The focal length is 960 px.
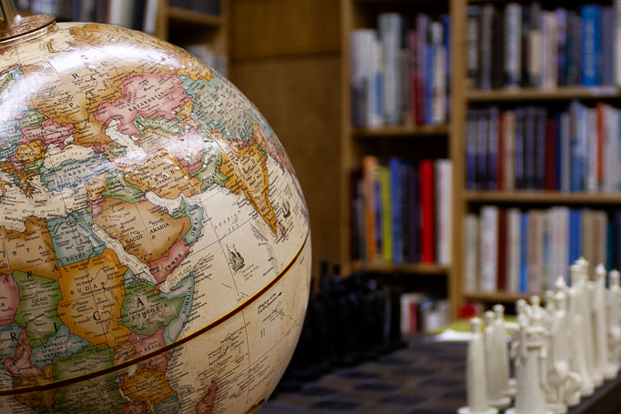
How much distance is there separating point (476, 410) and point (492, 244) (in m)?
2.69

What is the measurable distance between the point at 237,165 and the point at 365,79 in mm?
3431

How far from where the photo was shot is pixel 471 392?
4.26 ft

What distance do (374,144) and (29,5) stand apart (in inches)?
64.9

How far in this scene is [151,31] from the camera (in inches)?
159

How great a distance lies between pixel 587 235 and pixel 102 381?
10.9 feet

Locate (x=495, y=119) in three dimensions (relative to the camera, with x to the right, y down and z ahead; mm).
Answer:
(747, -349, 3912)

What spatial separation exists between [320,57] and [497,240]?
4.17 feet

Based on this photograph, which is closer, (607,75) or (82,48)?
(82,48)

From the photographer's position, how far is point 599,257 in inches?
148

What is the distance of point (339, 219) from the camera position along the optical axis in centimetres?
456

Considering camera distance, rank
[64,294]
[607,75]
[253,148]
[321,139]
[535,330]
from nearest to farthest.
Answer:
[64,294] → [253,148] → [535,330] → [607,75] → [321,139]

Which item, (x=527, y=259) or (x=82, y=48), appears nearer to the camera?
(x=82, y=48)

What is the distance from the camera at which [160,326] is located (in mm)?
700

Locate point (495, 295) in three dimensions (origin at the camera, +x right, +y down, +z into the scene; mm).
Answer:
(763, 364, 3932)

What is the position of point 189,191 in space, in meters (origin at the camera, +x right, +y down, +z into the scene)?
(-0.09, -0.01, 0.72)

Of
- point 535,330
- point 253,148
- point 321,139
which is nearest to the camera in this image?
point 253,148

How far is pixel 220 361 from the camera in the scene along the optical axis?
743mm

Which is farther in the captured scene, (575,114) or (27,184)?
(575,114)

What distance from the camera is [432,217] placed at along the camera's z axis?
406 cm

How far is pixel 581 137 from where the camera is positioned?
378 centimetres

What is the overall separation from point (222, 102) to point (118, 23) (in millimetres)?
3340

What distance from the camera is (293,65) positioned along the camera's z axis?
463 centimetres
